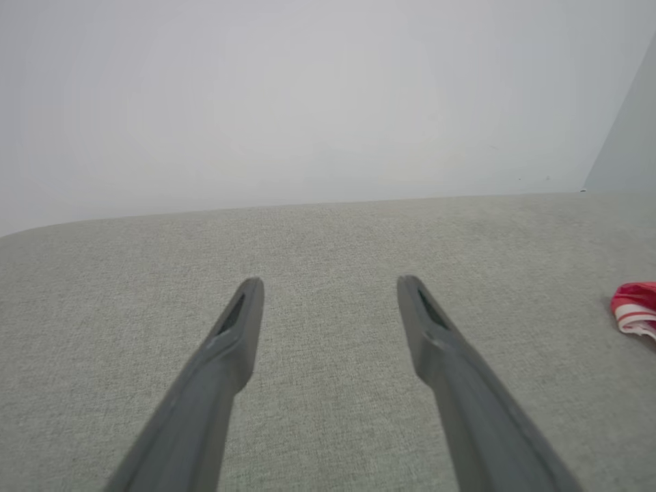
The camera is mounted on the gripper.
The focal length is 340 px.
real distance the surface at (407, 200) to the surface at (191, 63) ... 332 mm
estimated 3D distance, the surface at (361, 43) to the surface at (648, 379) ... 470 mm
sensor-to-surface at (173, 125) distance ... 477 mm
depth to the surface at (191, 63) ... 431 mm
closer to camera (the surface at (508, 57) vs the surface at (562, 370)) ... the surface at (562, 370)
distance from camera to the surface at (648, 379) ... 215 mm
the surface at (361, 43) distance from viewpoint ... 453 mm
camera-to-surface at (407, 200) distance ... 424 mm
